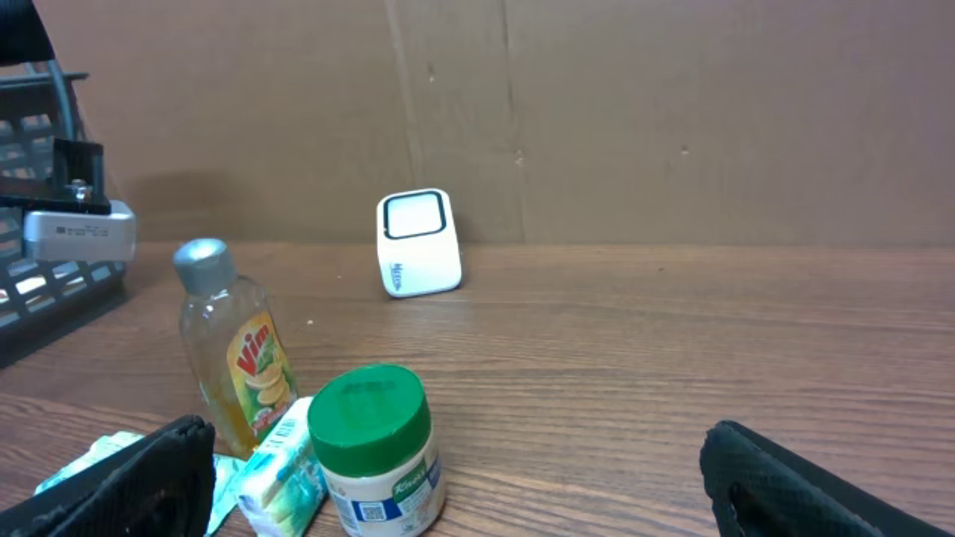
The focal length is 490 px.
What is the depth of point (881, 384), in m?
0.346
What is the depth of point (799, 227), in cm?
54.3
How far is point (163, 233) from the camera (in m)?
0.880
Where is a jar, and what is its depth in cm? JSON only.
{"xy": [369, 415], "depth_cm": 26.0}
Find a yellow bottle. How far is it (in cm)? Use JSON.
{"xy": [227, 327], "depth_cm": 30.2}
